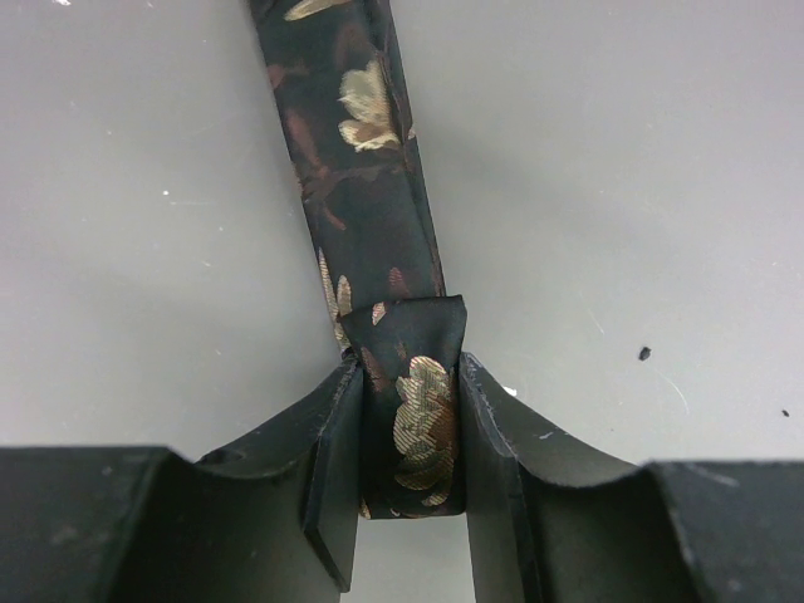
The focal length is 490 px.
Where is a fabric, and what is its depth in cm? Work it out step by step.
Pixel: (331, 50)
Endpoints: (319, 265), (435, 239)
Size in the image = √((435 - 319)² + (265 - 239)²) = 119 px
Actual size ≈ 3.5 cm
Depth = focal length × actual size / size in the image = 490 × 3.5 / 119 = 14.4 cm
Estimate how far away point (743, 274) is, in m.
0.152
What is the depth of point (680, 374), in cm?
15.3
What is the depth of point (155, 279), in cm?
15.4
